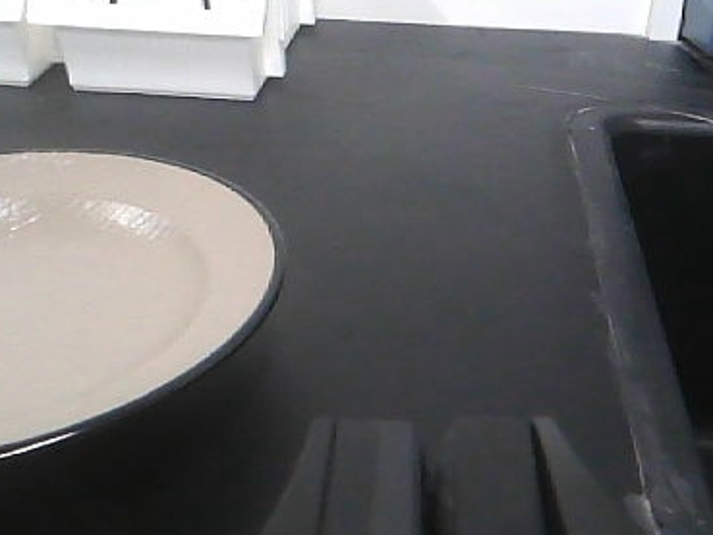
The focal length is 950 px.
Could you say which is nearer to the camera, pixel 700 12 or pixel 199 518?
pixel 199 518

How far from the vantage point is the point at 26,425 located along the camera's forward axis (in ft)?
1.020

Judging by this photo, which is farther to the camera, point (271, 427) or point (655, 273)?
point (655, 273)

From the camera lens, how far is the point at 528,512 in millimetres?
97

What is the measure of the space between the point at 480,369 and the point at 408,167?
20.5 centimetres

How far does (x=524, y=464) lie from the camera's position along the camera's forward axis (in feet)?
0.343

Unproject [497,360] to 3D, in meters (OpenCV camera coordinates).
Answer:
(0.061, 0.040, 0.410)

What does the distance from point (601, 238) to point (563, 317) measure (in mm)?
83

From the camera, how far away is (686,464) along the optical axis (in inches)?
13.97

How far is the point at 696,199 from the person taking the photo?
635mm

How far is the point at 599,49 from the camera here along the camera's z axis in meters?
0.770

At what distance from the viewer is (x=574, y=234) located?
19.94 inches

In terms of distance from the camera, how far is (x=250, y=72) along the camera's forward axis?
25.97 inches

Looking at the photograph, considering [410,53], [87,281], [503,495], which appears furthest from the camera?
[410,53]

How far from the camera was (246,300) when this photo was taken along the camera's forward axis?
36.5 cm

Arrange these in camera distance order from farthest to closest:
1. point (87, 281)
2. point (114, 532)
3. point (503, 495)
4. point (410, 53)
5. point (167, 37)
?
point (410, 53) → point (167, 37) → point (87, 281) → point (114, 532) → point (503, 495)

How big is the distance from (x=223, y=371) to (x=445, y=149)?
25.7cm

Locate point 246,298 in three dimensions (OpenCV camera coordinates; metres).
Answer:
(-0.041, 0.012, 0.365)

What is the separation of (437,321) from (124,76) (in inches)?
13.66

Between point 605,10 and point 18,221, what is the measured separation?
1.802ft

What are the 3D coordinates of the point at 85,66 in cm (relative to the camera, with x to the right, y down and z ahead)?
(-18.5, -13.9, 67.6)

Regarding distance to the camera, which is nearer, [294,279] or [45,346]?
[45,346]

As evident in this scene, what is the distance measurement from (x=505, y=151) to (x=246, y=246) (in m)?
0.256
